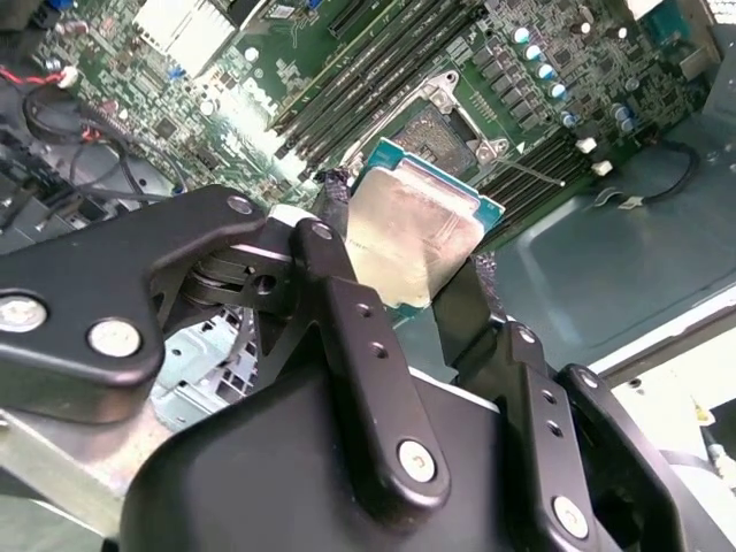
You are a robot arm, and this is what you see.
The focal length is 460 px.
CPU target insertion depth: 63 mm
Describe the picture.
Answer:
A black robotic gripper holds a metal-topped processor over a green computer motherboard with a socket and memory slots.
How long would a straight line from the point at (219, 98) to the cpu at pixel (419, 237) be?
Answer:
About 215 millimetres.
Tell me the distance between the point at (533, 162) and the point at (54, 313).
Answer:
It comes to 300 millimetres.
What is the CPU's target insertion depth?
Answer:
63 mm
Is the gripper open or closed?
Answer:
Closed on a processor
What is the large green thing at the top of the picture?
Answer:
It is a computer circuit board.
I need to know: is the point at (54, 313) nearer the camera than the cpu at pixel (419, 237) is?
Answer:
Yes.
